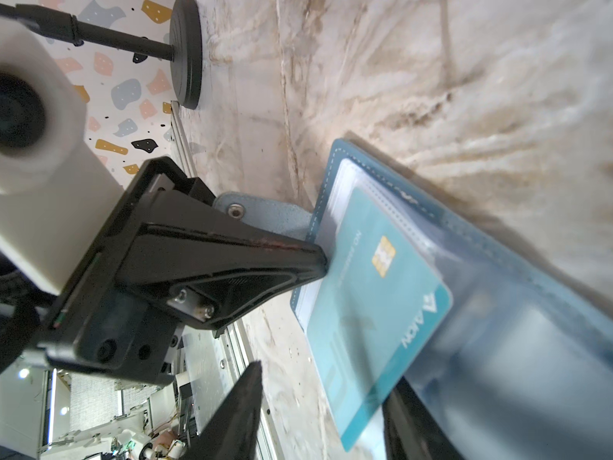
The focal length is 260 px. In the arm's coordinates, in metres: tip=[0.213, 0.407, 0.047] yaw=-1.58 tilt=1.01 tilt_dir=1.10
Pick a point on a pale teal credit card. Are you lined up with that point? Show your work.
Pale teal credit card: at (359, 318)
Spot straight below the gripper: (345, 364)
Gap right in the picture ≈ 0.007 m
Gap up in the picture ≈ 0.020 m
Picture right, in the arm's axes = (cos(yaw), sin(yaw)) = (cos(-1.58), sin(-1.58)) = (-0.009, -1.000)
Picture up, in the arm's axes = (-sin(yaw), cos(yaw)) = (1.000, -0.009)
Move = gap right * picture right + gap up * picture up = 0.007 * (-0.009, -1.000) + 0.020 * (1.000, -0.009) = (0.020, -0.007) m
Target = tip + move = (0.213, 0.407) + (0.020, -0.007) = (0.233, 0.400) m
Length of the move = sqrt(0.020^2 + (-0.007)^2) = 0.021 m
Lined up (within 0.02 m)? 0.021 >= 0.02, so no
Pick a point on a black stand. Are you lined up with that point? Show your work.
Black stand: at (187, 52)
Spot straight below the gripper: (345, 364)
Gap right in the picture ≈ -0.258 m
Gap up in the picture ≈ 0.217 m
Picture right, in the arm's axes = (cos(yaw), sin(yaw)) = (cos(-1.58), sin(-1.58)) = (-0.009, -1.000)
Picture up, in the arm's axes = (-sin(yaw), cos(yaw)) = (1.000, -0.009)
Move = gap right * picture right + gap up * picture up = -0.258 * (-0.009, -1.000) + 0.217 * (1.000, -0.009) = (0.219, 0.256) m
Target = tip + move = (0.213, 0.407) + (0.219, 0.256) = (0.432, 0.663) m
Length of the move = sqrt(0.219^2 + 0.256^2) = 0.337 m
Lined up (within 0.02 m)? 0.337 >= 0.02, so no
